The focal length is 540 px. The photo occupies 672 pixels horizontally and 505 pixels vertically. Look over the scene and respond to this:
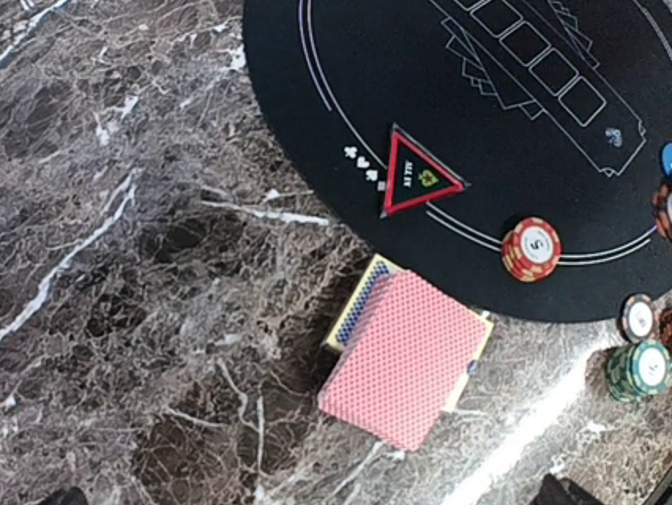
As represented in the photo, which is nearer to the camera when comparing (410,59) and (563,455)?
(563,455)

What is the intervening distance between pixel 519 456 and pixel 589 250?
164 mm

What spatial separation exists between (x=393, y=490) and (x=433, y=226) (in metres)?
0.177

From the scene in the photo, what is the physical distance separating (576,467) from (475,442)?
0.085m

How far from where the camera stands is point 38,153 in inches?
13.21

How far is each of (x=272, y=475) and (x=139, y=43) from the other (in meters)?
0.321

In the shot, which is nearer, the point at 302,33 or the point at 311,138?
the point at 311,138

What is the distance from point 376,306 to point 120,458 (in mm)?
181

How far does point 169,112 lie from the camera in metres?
0.361

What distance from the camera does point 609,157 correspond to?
1.365 feet

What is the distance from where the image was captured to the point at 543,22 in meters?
0.446

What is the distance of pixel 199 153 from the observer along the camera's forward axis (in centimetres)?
35.6

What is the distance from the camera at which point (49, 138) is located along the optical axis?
34.0 centimetres

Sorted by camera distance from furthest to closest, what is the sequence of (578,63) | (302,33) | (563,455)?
(578,63)
(302,33)
(563,455)

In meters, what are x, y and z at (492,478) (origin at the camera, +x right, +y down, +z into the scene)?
(0.106, 0.151, 0.330)

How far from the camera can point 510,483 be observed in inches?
13.05

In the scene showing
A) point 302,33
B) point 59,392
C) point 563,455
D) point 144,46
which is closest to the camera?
point 59,392

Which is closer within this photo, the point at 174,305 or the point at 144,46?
the point at 174,305

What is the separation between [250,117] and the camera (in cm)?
37.0

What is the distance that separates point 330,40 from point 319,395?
0.864 ft

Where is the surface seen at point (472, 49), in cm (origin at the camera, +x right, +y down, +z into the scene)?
(11.5, -16.7, 41.9)

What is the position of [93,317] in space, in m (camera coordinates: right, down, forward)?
(-0.151, 0.042, 0.315)

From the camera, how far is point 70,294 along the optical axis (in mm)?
316
